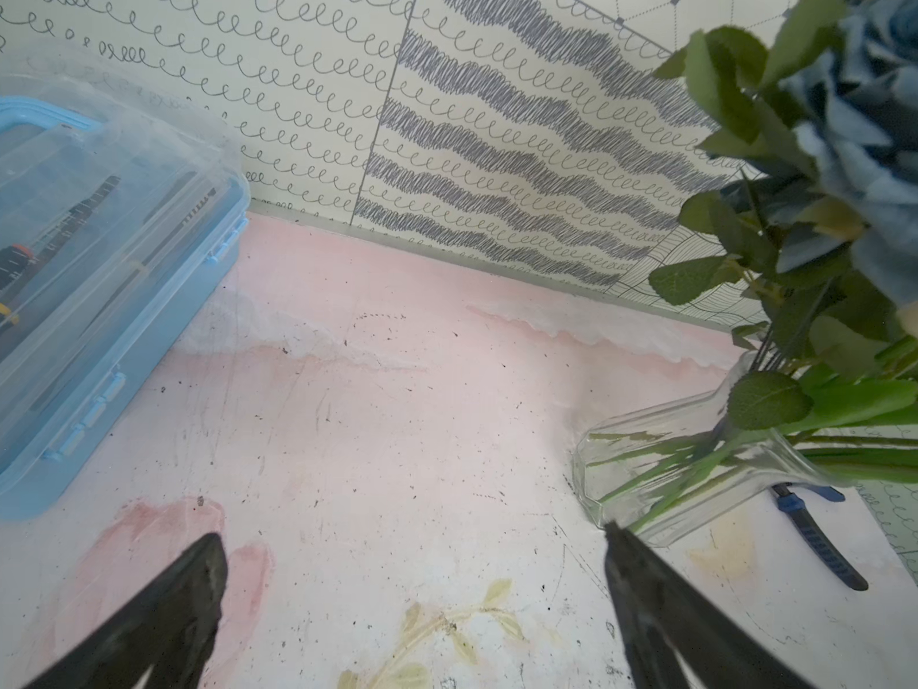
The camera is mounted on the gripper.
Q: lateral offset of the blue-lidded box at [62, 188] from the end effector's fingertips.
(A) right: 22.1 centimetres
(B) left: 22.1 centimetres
B
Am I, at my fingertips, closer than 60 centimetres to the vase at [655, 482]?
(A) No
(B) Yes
B
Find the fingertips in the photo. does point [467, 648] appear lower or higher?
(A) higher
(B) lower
B
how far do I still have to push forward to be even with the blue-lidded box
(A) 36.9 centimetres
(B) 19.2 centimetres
B
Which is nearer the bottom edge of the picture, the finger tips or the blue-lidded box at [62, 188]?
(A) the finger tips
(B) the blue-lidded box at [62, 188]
A
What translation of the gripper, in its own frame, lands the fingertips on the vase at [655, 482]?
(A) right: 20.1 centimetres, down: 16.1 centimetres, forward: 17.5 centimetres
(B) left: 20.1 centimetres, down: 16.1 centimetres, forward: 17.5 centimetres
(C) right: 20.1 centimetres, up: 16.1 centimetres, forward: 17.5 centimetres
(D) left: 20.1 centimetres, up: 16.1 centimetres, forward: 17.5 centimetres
A
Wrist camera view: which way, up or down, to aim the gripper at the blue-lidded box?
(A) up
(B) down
A
